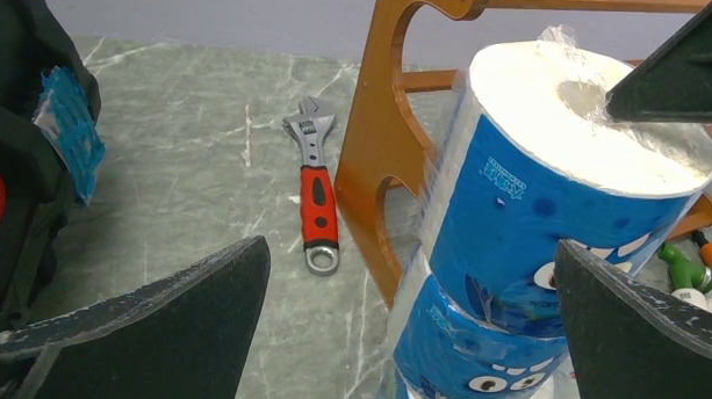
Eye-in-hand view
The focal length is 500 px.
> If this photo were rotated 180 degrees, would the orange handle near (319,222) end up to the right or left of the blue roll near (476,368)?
right
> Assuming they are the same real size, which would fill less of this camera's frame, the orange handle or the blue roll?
the orange handle
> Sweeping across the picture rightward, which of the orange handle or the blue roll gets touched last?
the blue roll
